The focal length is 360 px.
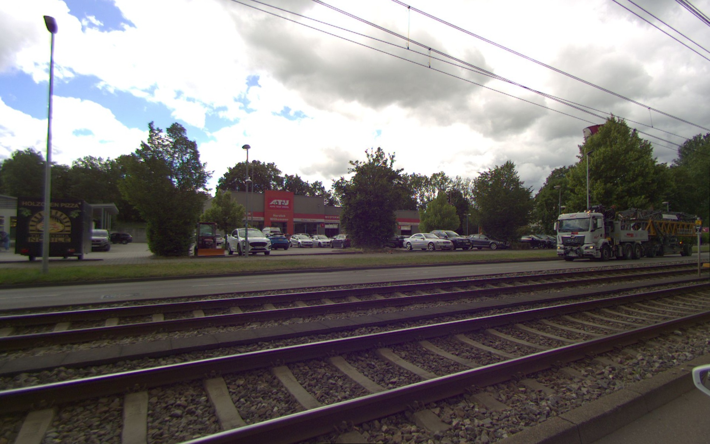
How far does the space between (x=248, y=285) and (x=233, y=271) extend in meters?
4.80

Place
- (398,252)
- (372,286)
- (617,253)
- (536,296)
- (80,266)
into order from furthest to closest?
(617,253)
(398,252)
(80,266)
(372,286)
(536,296)

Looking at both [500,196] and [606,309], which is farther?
[500,196]

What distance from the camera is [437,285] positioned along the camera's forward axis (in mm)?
9818

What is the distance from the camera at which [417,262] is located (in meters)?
19.3

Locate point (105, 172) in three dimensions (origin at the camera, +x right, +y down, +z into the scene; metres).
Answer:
(-54.81, -10.79, 79.10)

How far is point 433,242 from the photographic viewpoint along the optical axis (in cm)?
2853

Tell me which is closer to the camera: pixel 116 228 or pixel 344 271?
pixel 344 271

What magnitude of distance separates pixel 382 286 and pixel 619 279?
7.82 m

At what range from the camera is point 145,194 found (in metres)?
19.1

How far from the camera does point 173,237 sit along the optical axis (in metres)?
19.0

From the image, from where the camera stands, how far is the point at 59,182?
78.6 m

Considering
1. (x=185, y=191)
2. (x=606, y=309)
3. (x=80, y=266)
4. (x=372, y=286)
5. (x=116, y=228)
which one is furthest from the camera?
(x=116, y=228)

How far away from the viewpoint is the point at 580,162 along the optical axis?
3327cm

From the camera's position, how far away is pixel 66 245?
1629 cm

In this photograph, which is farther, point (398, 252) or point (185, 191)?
point (398, 252)

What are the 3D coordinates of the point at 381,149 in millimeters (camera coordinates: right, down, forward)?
(1745, -5376, 27098)

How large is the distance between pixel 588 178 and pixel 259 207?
4626cm

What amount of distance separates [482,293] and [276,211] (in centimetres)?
5613

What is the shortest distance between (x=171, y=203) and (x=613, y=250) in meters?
27.3

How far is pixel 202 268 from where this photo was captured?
14.3 metres

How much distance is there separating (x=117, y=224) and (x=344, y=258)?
263ft

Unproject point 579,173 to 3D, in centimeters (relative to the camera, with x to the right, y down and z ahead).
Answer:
(2085, -460, 3422)
